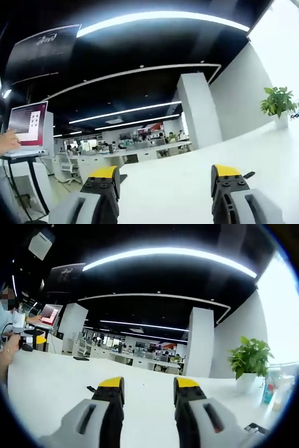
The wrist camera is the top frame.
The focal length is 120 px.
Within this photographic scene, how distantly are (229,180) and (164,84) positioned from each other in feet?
10.901

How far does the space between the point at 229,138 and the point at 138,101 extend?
3120mm

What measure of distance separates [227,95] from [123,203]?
124.69 inches

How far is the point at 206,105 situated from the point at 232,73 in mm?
1066

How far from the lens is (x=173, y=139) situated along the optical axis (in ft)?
14.773

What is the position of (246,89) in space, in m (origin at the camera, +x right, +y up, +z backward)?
(2.030, 0.494, -1.785)

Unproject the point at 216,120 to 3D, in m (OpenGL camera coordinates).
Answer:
(1.617, -0.197, -2.458)

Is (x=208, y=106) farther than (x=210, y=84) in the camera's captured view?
No

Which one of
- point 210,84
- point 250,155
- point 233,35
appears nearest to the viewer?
point 250,155

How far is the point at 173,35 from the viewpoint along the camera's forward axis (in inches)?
66.08

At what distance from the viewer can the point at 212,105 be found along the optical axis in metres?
2.532

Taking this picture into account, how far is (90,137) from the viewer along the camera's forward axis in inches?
195.40

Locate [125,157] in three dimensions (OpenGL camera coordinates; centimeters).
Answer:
(-71.1, -130.3, -309.0)

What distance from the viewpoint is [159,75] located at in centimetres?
281.4

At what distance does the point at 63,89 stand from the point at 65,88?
0.040m

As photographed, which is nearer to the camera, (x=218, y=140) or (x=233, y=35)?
(x=233, y=35)

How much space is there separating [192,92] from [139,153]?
183.4 centimetres

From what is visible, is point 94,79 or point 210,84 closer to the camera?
point 94,79

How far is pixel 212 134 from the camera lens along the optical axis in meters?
2.408

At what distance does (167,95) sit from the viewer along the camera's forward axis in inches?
155.24

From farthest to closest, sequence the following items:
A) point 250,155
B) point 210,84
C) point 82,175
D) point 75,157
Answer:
point 210,84, point 75,157, point 82,175, point 250,155

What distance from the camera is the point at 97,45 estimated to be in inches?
65.60

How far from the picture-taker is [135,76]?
269.8 cm
